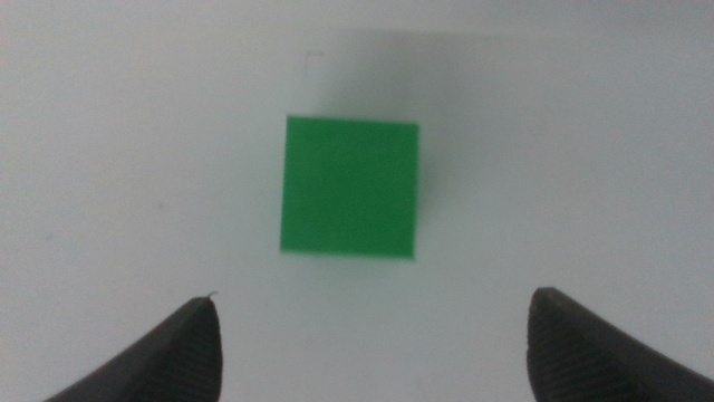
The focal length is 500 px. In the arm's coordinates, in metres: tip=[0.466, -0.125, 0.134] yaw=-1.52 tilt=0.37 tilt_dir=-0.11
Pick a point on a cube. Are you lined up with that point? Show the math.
Cube: at (351, 185)
Spot straight below the gripper: (352, 269)
Gap right in the image ≈ -0.002 m
Gap up in the image ≈ 0.037 m
Image right, in the arm's axes = (cos(yaw), sin(yaw)) = (cos(-1.52), sin(-1.52)) = (0.051, -0.999)
Image up, in the arm's axes = (-sin(yaw), cos(yaw)) = (0.999, 0.051)
Move = gap right × image right + gap up × image up = -0.002 × (0.051, -0.999) + 0.037 × (0.999, 0.051) = (0.037, 0.004) m
New position = tip + move = (0.466, -0.125) + (0.037, 0.004) = (0.503, -0.121) m
Length of the move = √(0.037² + 0.004²) = 0.037 m
Lined up (within 0.02 m)? 0.037 ≥ 0.02, so no
